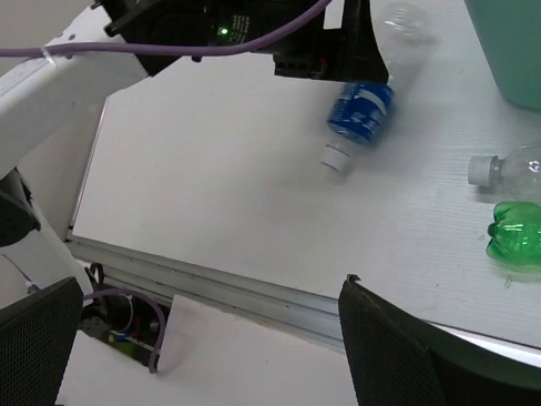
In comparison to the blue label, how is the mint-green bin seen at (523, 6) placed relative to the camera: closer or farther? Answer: closer
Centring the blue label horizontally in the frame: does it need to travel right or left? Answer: left
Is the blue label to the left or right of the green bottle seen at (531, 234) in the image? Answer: left
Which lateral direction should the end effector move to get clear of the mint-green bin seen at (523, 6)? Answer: left
